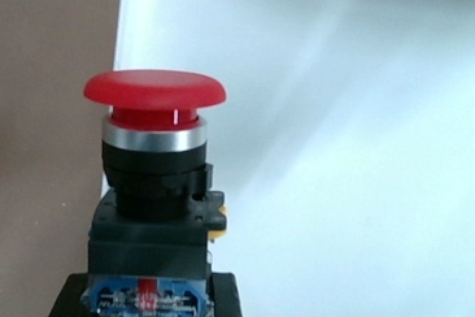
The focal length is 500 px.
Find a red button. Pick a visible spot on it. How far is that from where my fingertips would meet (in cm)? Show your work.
Where the fingertips would meet: at (150, 299), depth ≈ 16.4 cm
Red button: at (149, 100), depth ≈ 13.2 cm
Ahead = object depth - fingertip depth = 13.2 - 16.4 = -3.2 cm
Right of the fingertips ≈ 0.2 cm
Down from the fingertips ≈ -6.4 cm
Straight-line distance = sqrt(ahead^2 + right^2 + down^2) = sqrt((-3.2)^2 + 0.2^2 + (-6.4)^2) = 7.2 cm
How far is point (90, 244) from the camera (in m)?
0.137
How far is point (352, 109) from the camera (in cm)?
31.2
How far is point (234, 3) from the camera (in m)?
0.293
